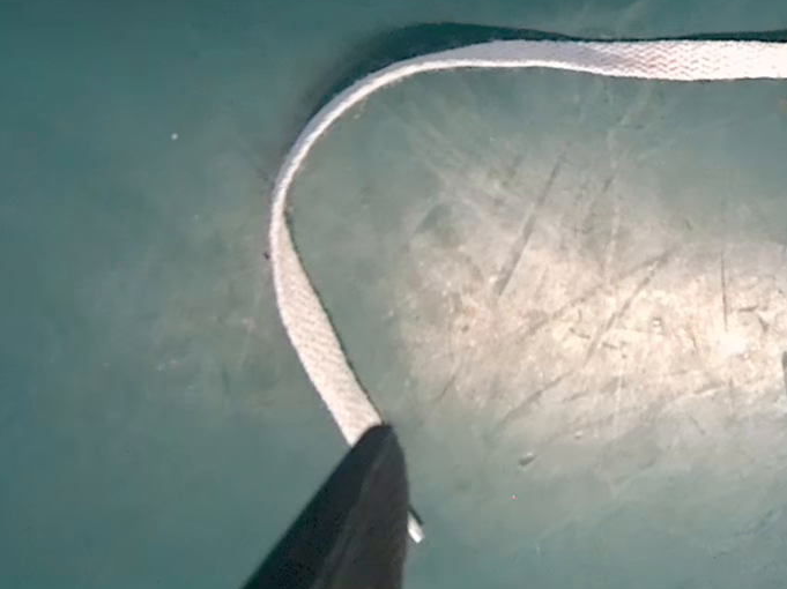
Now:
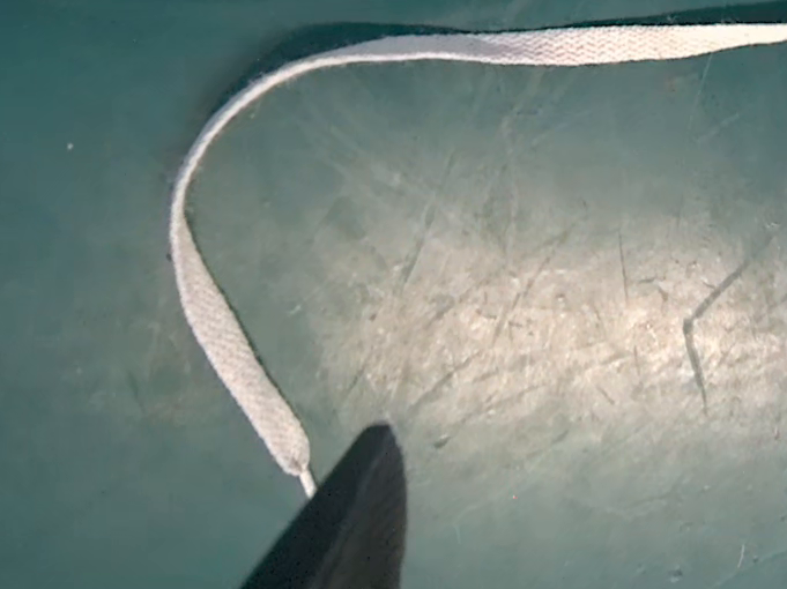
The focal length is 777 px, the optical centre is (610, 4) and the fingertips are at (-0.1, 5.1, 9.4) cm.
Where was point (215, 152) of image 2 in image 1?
[317, 153]
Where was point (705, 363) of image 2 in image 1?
out of view
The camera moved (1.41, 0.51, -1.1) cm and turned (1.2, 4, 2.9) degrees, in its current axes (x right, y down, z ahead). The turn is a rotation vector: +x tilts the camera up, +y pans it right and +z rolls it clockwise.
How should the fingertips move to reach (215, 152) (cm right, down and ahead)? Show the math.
Match in image 1: (317, 153)
Lens distortion: small
Corrected for the turn = (317, 153) rotated by (-1.2, -4, -2.9) degrees = (260, 191)
Shift in x = 260 − 215 = 45 px
Pixels from centre = 260 − 610 = -350 px
Depth = (focal length × move right − pixels from centre × move ahead) / shift = (777 × 1.41 − (-350) × (-1.1)) / 45 = (1095.57 − 385) / 45 = 710.57 / 45 = 15.8 cm
Right of the camera ≈ -7.9 cm
Down from the camera ≈ 2.8 cm
Offset = (right, down, depth) − fingertips = (-7.9, 2.8, 15.8) − (-0.1, 5.1, 9.4) = (-7.8, -2.3, 6.4) cm
Would the fingertips close on that exact spot? no
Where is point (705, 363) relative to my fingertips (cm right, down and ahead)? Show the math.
Match in image 1: out of view, so can't triangulate
Depth ≈ 20.7 cm
Right of the camera ≈ 2.5 cm
Down from the camera ≈ 8.9 cm
Offset = (right, down, depth) − fingertips = (2.5, 8.9, 20.7) − (-0.1, 5.1, 9.4) = (2.6, 3.8, 11.3) cm
Would the fingertips close on that exact spot? no
